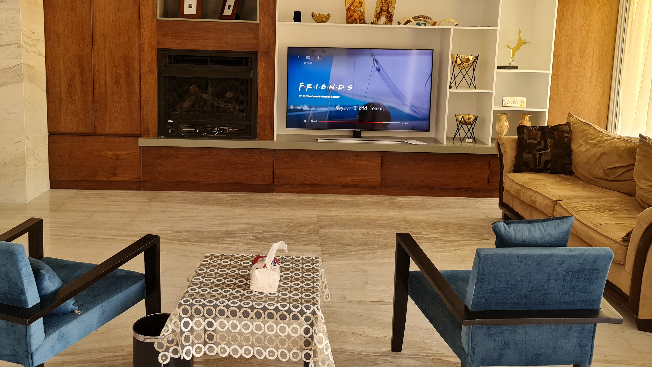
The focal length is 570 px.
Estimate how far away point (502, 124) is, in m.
5.73
